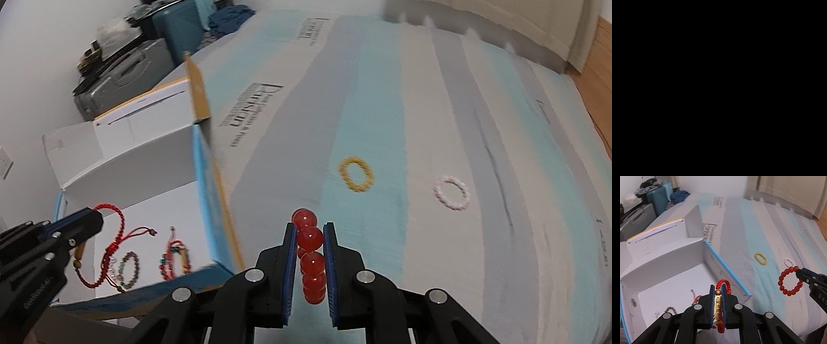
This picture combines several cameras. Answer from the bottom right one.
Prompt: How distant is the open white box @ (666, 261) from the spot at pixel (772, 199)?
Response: 139.2 centimeters

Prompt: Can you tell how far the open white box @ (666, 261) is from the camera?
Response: 28.7 centimeters

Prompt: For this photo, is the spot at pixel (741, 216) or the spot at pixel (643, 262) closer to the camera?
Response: the spot at pixel (643, 262)

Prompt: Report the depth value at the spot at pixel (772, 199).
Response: 103.2 centimeters

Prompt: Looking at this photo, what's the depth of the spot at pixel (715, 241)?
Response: 50.7 centimeters

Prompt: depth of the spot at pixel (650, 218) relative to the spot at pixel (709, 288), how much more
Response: 34.5 centimeters

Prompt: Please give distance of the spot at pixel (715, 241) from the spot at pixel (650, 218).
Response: 71.3 centimeters

